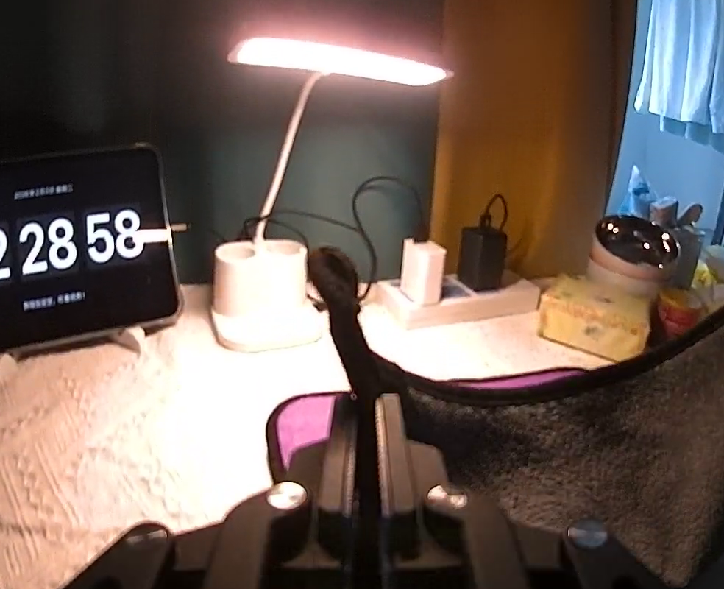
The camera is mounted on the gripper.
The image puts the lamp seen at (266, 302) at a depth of 42.6 centimetres.
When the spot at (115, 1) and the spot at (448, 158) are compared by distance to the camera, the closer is the spot at (115, 1).
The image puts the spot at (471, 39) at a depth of 43.8 centimetres.
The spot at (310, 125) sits 42.9 centimetres from the camera.
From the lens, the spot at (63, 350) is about 35.0 centimetres away.
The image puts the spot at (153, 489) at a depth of 23.5 centimetres.
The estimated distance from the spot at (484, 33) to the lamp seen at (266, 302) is 37.9 centimetres.
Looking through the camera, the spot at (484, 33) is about 43.5 centimetres away.
